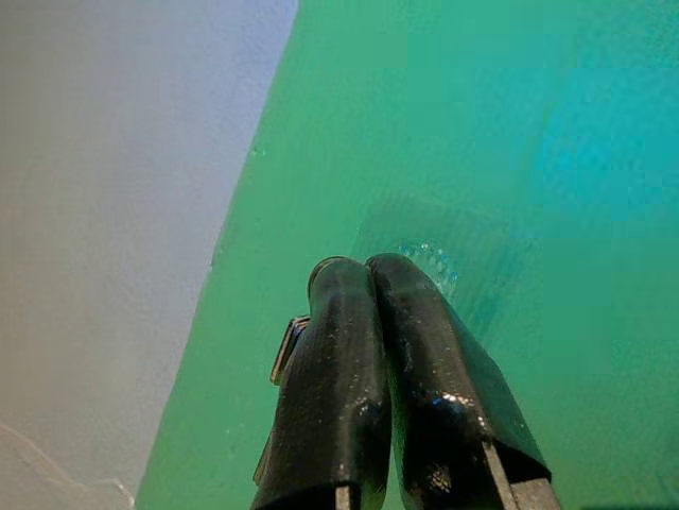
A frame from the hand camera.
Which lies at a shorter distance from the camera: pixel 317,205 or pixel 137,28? pixel 317,205
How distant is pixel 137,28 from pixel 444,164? 24.1 centimetres
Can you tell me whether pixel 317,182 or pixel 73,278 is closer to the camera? pixel 317,182
